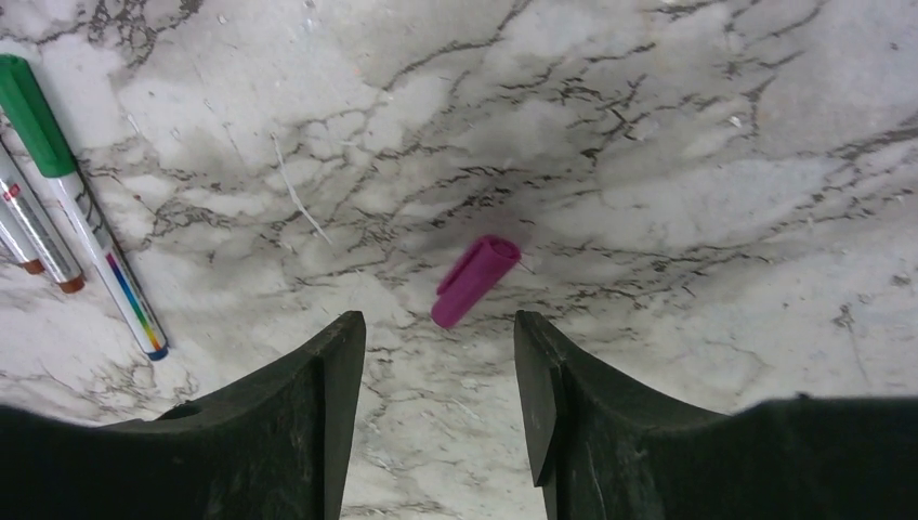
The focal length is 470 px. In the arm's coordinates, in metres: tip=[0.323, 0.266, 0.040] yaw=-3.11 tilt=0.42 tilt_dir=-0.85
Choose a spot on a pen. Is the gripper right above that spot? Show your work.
Pen: at (24, 103)
Spot straight below the gripper: (454, 292)
Error right in the image ≈ -0.155 m
Error up in the image ≈ 0.056 m
Image right, in the arm's axes = (cos(yaw), sin(yaw)) = (cos(-3.11), sin(-3.11)) = (-1.000, -0.032)
Image up, in the arm's axes = (-sin(yaw), cos(yaw)) = (0.032, -1.000)
Move = error right × image right + error up × image up = -0.155 × (-1.000, -0.032) + 0.056 × (0.032, -1.000) = (0.157, -0.051) m
Goal = tip + move = (0.323, 0.266) + (0.157, -0.051) = (0.480, 0.215) m
Length of the move = √(0.157² + (-0.051)²) = 0.165 m
Lined up (within 0.02 m)? 0.165 ≥ 0.02, so no
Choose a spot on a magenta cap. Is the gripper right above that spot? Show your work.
Magenta cap: at (488, 259)
Spot straight below the gripper: (454, 292)
Error right in the image ≈ 0.011 m
Error up in the image ≈ 0.016 m
Image right, in the arm's axes = (cos(yaw), sin(yaw)) = (cos(-3.11), sin(-3.11)) = (-1.000, -0.032)
Image up, in the arm's axes = (-sin(yaw), cos(yaw)) = (0.032, -1.000)
Move = error right × image right + error up × image up = 0.011 × (-1.000, -0.032) + 0.016 × (0.032, -1.000) = (-0.010, -0.016) m
Goal = tip + move = (0.323, 0.266) + (-0.010, -0.016) = (0.313, 0.250) m
Length of the move = √((-0.010)² + (-0.016)²) = 0.019 m
Lined up (within 0.02 m)? 0.019 < 0.02, so yes
